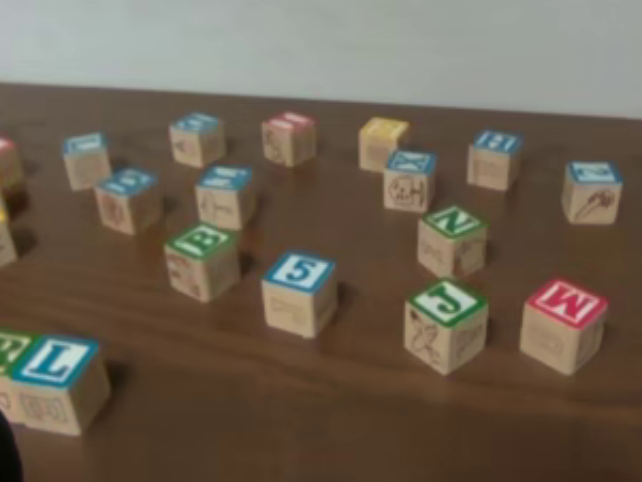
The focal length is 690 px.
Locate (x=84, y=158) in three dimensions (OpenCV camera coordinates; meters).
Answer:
(-0.170, -0.060, 0.503)

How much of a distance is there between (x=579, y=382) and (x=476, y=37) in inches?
13.59

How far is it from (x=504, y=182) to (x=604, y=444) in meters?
0.221

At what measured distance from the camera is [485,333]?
34.8cm

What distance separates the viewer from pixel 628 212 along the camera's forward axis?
18.01 inches

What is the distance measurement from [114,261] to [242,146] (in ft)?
0.553

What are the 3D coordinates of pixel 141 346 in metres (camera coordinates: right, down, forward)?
(-0.093, 0.055, 0.371)

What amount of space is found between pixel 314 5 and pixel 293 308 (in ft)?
1.105

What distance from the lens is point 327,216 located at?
469 mm

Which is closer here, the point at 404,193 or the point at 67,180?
the point at 404,193

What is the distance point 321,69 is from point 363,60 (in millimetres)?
41

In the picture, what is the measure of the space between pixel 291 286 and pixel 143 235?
147 millimetres

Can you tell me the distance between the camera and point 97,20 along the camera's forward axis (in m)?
0.657

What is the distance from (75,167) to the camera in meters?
0.504

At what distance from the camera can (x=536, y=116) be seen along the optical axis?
1.931 ft

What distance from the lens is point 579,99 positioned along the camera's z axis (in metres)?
0.585

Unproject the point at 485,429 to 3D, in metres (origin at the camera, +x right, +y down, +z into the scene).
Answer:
(0.074, 0.084, 0.313)

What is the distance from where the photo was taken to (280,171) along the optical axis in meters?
0.526

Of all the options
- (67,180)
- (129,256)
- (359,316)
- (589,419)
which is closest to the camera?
(589,419)

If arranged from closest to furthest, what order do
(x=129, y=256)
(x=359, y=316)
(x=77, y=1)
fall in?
1. (x=359, y=316)
2. (x=129, y=256)
3. (x=77, y=1)

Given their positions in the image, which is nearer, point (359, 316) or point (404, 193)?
point (359, 316)

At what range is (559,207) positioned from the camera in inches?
18.24

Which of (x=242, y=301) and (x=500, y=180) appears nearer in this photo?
(x=242, y=301)
